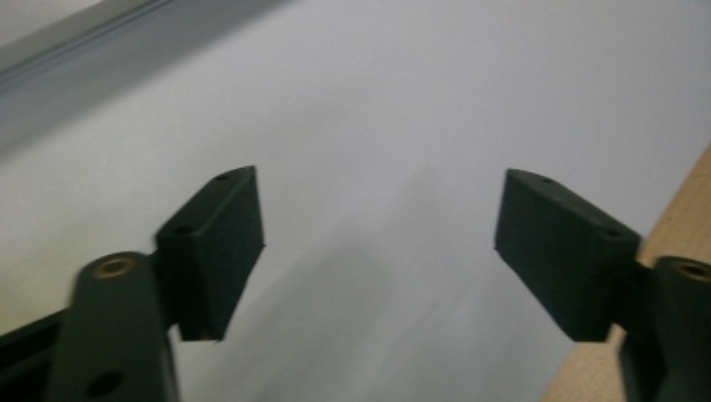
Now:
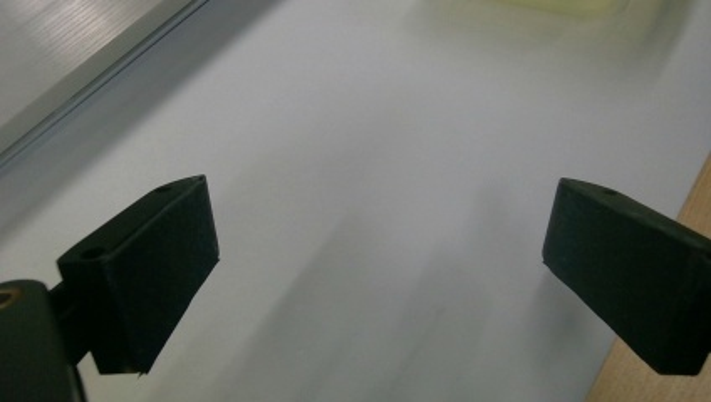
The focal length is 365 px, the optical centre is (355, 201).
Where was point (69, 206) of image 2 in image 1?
[72, 144]
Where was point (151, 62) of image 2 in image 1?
[175, 15]
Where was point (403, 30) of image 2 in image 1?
[430, 44]
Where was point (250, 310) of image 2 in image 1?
[256, 279]
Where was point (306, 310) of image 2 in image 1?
[310, 287]
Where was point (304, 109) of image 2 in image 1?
[328, 97]
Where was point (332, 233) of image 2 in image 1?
[343, 220]
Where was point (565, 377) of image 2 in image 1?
[531, 376]
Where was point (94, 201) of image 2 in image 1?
[101, 144]
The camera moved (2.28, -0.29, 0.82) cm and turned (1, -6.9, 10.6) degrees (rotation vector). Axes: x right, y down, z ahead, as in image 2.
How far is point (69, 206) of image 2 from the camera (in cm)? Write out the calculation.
In image 1: (72, 144)
Lens distortion: small
With the camera's turn undone = (72, 144) rotated by (-1, 6.9, -10.6) degrees = (132, 200)
Disparity in x = 132 − 69 = 63 px
Pixels from centre = 132 − 355 = -223 px
Depth = (focal length × move right − pixels from centre × move ahead) / disparity = (365 × 2.28 − (-223) × 0.82) / 63 = (832.2 − (-182.86)) / 63 = 1015.06 / 63 = 16.1 cm
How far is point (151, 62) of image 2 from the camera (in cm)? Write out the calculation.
In image 1: (175, 15)
Lens distortion: small
With the camera's turn undone = (175, 15) rotated by (-1, 6.9, -10.6) degrees = (200, 63)
Disparity in x = 200 − 151 = 49 px
Pixels from centre = 200 − 355 = -155 px
Depth = (focal length × move right − pixels from centre × move ahead) / disparity = (365 × 2.28 − (-155) × 0.82) / 49 = (832.2 − (-127.1)) / 49 = 959.3 / 49 = 19.6 cm
